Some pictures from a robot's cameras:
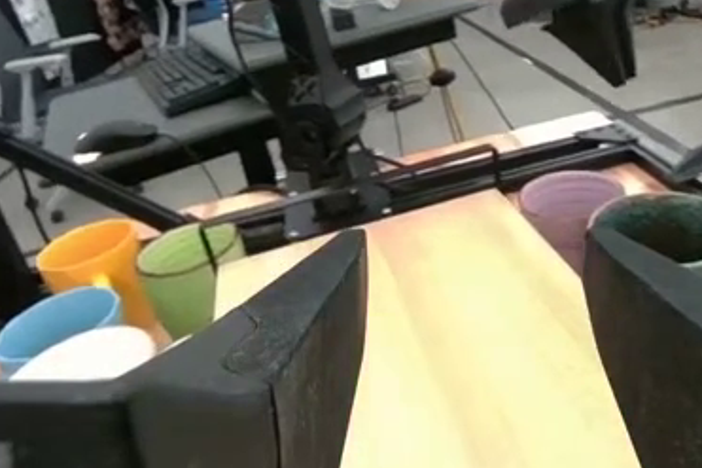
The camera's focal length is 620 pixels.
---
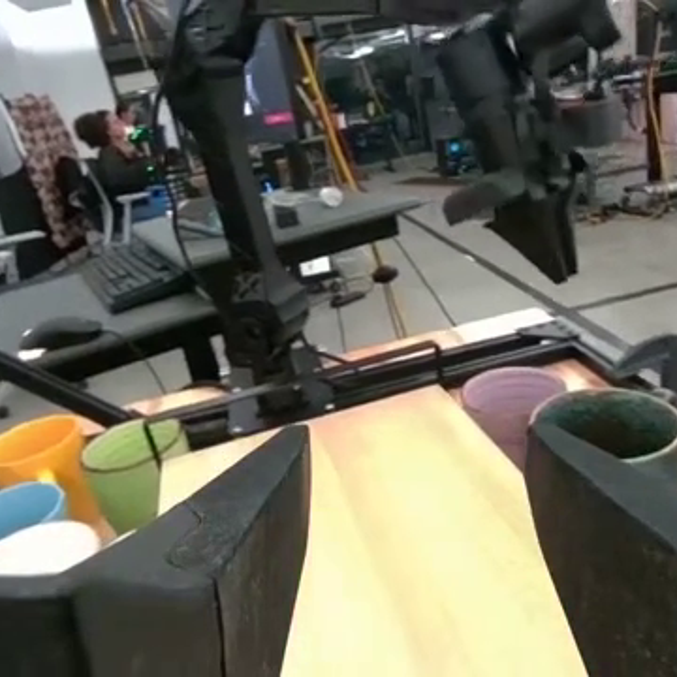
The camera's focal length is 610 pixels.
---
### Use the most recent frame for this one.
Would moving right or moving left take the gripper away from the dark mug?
left

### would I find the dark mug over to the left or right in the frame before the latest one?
right

